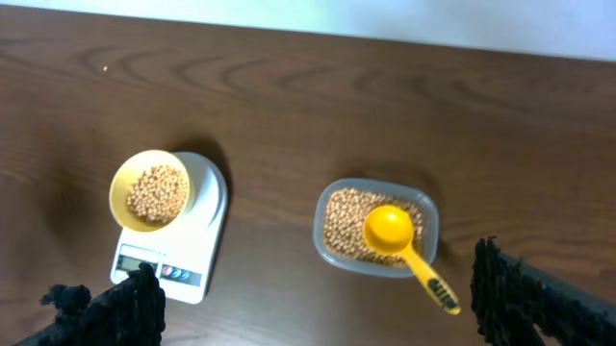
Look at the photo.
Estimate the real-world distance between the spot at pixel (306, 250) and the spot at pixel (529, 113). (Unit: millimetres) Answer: About 431 mm.
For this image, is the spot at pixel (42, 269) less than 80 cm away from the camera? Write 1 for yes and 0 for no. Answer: 1
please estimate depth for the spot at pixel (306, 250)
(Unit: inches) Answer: About 19.1 in.
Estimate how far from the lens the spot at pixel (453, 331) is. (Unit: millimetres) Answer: About 444 mm.
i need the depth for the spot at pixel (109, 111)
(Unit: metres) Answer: About 0.561 m.
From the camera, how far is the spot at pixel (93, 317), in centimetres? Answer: About 6.9 cm.
